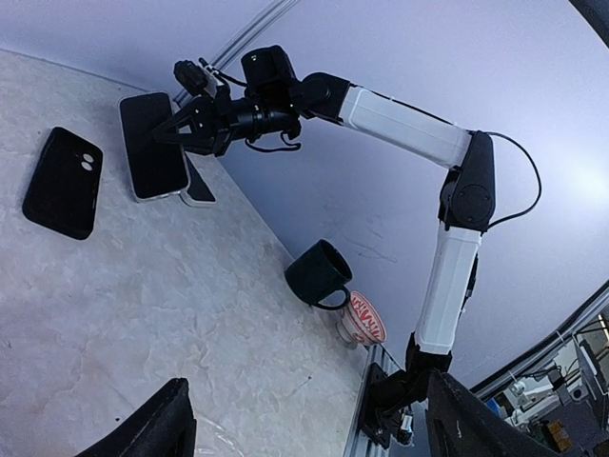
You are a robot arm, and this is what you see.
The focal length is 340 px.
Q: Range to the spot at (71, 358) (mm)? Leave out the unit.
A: 193
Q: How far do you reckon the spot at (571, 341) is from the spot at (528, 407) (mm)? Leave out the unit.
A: 681
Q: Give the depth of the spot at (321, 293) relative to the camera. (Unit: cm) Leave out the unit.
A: 56.6
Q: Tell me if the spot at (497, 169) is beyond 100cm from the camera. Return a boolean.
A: False
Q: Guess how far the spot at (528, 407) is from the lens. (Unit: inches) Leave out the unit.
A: 39.5
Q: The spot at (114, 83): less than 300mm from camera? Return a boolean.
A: False
